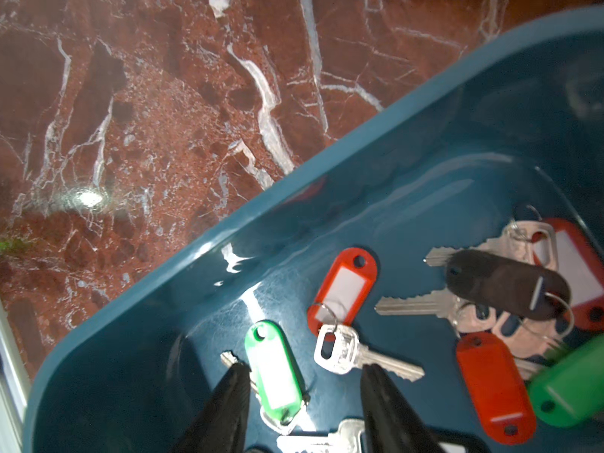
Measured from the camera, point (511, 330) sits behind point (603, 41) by 5.4 centimetres.
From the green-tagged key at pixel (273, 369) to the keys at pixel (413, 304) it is 7.8 centimetres.
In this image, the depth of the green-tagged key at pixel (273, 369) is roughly 13.4 centimetres.
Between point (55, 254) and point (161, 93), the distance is 12.6 centimetres.
